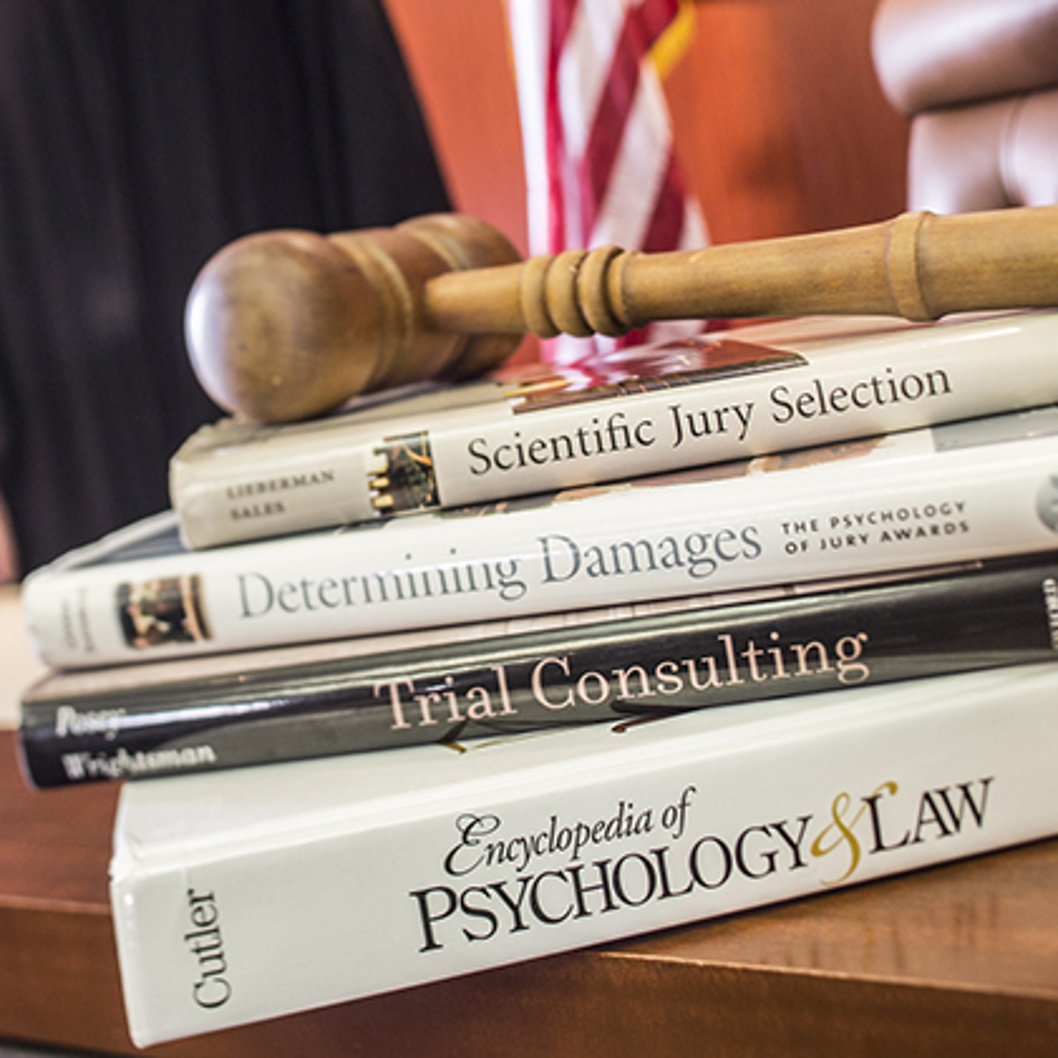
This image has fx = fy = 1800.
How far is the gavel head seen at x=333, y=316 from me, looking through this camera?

Approximately 0.410 m.

